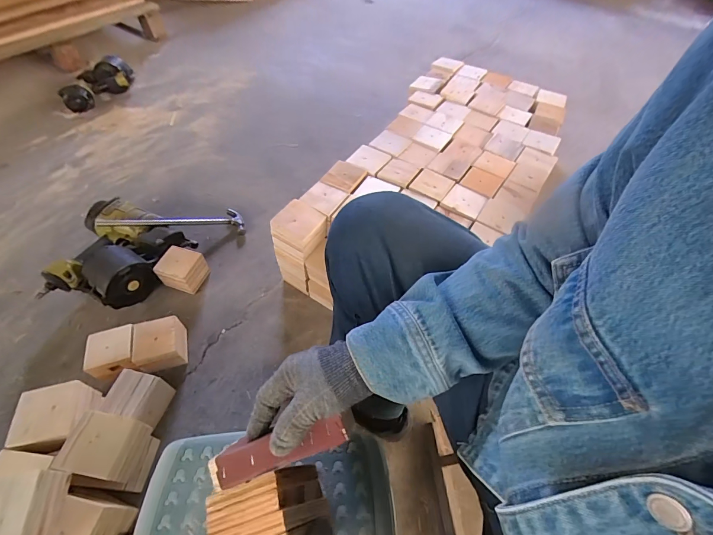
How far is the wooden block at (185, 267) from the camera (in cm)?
92.2
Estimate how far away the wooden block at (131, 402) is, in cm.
74.0
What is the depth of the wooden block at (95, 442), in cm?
61.4
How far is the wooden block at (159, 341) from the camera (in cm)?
80.8
